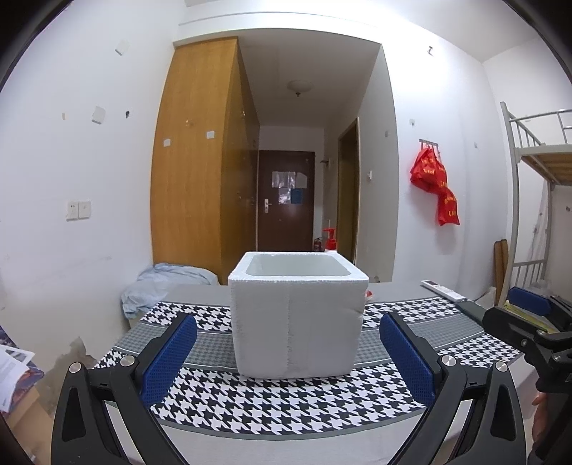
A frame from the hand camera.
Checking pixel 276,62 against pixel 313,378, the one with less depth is pixel 313,378.
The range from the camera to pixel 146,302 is 1.06 metres.
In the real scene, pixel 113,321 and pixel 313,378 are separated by 1.31 metres, point to point.
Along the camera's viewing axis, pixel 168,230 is 1.49 metres out.
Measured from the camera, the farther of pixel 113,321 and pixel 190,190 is pixel 190,190.
